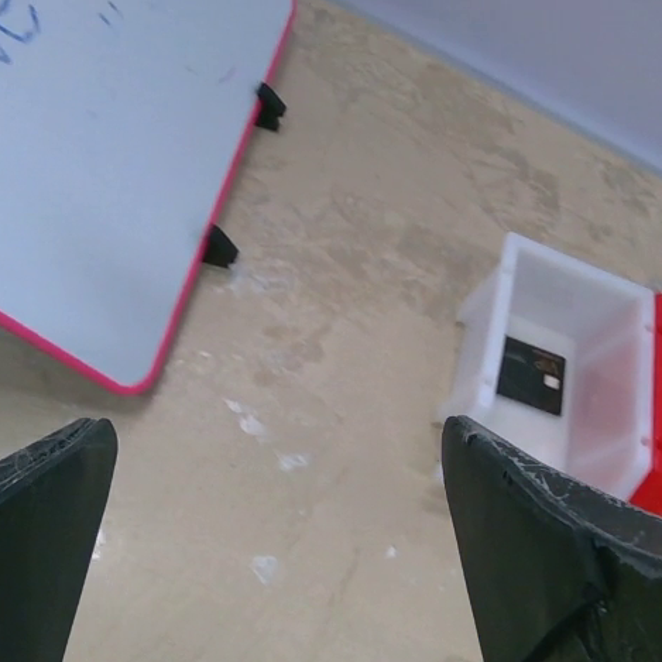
how far is the whiteboard located at (4, 127) off the gripper centerline, left or right? Round it.
left: 15 cm
how much to nudge the hand left or right for the black credit card
Round it.
right: 19 cm
In the direction the gripper is pointing, how far off is the whiteboard located at (4, 127)? Round it.
about 21 cm
Determine if the end effector, advanced 50 cm along its pointing direction, would still be short of the black credit card. Return a boolean.
false
